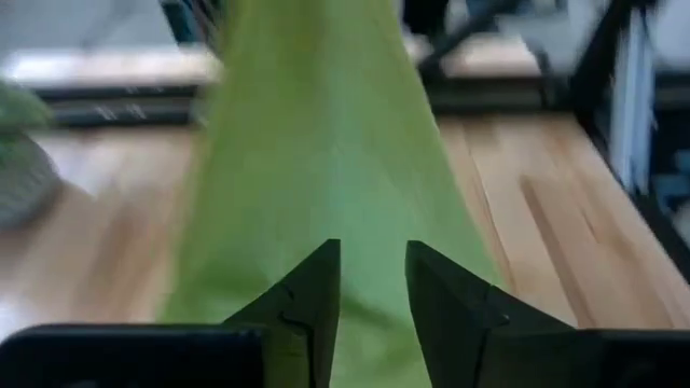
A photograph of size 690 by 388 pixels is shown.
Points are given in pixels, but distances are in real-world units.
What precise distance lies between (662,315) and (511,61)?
316 mm

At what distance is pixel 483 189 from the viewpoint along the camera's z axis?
31.9 centimetres

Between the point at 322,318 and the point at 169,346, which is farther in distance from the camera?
the point at 322,318

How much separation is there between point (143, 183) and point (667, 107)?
524 mm

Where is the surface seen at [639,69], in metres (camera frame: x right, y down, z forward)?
(0.269, -0.117, 0.317)

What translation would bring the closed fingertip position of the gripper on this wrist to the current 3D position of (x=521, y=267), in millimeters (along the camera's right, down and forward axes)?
(124, 35, 158)

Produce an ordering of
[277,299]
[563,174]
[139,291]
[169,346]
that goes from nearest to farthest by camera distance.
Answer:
[169,346] → [277,299] → [139,291] → [563,174]

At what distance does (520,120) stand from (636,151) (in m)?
0.107

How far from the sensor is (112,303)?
260 mm

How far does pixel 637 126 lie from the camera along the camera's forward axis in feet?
1.066

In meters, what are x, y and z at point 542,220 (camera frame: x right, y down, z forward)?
(0.165, 0.020, 0.295)

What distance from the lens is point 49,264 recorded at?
283 millimetres

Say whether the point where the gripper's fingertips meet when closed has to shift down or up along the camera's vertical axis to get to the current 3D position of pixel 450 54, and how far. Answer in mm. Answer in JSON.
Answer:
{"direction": "up", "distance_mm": 180}

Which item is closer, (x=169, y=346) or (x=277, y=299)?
(x=169, y=346)

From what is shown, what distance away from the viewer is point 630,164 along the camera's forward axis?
322 millimetres

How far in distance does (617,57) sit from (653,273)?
0.205m

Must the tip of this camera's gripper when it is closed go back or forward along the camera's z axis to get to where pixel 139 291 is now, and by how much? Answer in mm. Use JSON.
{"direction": "forward", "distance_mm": 156}

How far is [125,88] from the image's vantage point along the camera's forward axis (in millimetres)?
413

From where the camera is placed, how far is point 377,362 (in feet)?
0.711

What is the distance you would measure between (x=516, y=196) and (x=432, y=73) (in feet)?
0.578

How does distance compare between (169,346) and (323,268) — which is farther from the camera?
(323,268)

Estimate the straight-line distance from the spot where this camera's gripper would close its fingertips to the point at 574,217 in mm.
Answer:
260

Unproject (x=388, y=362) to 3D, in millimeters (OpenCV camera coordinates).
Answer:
(25, 104, 217)

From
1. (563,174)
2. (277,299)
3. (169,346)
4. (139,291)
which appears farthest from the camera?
(563,174)

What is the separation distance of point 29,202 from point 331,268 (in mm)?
356

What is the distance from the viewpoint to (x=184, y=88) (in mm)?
412

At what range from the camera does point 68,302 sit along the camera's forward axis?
262 millimetres
